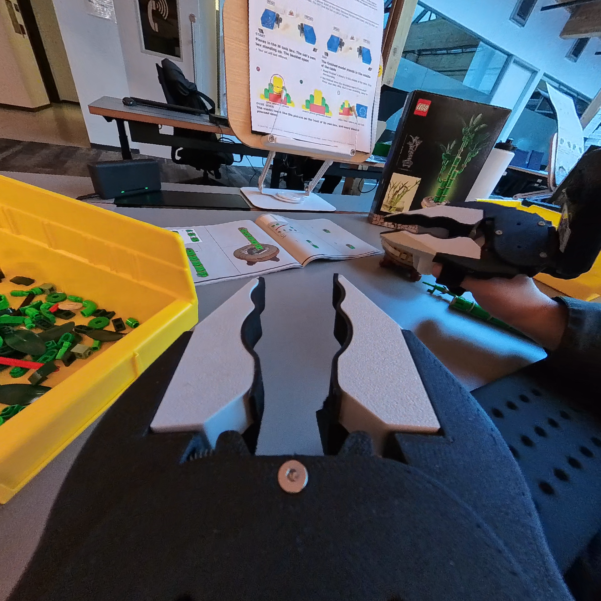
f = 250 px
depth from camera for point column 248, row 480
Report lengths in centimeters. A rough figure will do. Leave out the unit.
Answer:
5
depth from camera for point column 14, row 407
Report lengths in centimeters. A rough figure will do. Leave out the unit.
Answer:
16
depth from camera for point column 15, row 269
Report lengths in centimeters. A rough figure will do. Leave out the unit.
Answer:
26
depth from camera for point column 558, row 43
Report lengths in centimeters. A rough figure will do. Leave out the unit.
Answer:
466
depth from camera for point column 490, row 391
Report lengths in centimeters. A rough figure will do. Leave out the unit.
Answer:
23
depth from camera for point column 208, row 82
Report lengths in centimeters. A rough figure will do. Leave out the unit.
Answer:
348
